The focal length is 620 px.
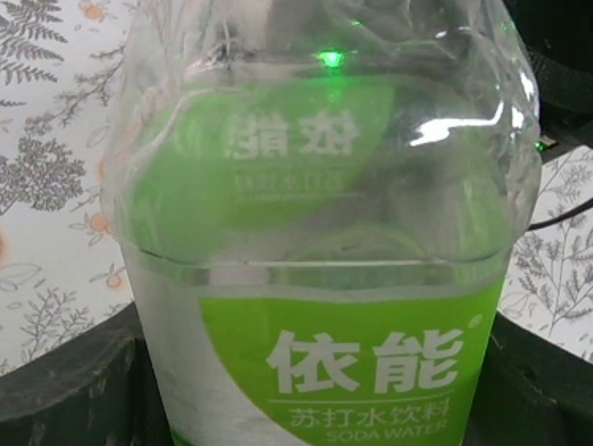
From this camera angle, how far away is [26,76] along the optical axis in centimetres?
44.3

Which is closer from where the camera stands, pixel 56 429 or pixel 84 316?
pixel 56 429

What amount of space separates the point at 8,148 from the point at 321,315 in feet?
1.294

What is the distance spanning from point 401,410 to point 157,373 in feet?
0.122

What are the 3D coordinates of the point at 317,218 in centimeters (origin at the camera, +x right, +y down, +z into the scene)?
(0.3, -0.1, 7.4)

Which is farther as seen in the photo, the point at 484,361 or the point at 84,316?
the point at 84,316

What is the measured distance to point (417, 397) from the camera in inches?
3.48

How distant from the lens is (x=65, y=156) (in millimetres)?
421

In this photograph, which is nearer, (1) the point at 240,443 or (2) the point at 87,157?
(1) the point at 240,443

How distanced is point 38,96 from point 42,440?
1.377 ft

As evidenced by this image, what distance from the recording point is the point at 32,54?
453 mm

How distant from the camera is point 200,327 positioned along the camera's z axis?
8.2 centimetres

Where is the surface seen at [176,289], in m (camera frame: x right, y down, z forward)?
(-0.015, 0.008, 0.080)

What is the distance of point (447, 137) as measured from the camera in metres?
0.075

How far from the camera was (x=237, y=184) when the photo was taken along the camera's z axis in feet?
0.242

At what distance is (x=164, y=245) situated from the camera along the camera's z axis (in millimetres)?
77

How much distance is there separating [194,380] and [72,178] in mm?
355

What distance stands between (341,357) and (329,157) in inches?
1.06

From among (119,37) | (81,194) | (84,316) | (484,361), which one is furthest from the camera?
(119,37)

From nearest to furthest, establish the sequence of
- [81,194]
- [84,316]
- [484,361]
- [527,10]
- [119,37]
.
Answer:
[484,361] < [527,10] < [84,316] < [81,194] < [119,37]

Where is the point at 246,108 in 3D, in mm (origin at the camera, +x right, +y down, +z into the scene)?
(-6, -14, 75)

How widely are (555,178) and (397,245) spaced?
1.536ft

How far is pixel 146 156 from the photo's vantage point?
0.258ft
